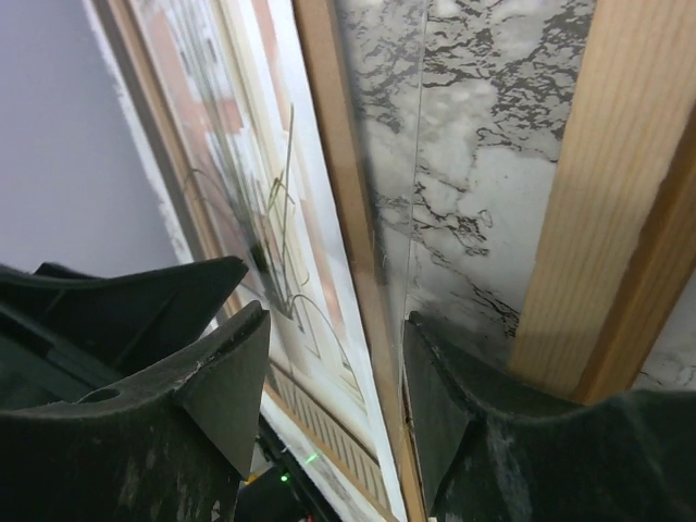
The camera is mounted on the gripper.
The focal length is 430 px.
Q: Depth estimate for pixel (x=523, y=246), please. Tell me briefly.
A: Close to 4.0 inches.
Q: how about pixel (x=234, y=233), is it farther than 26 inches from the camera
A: No.
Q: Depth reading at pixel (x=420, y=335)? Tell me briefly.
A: About 4.4 inches from the camera.
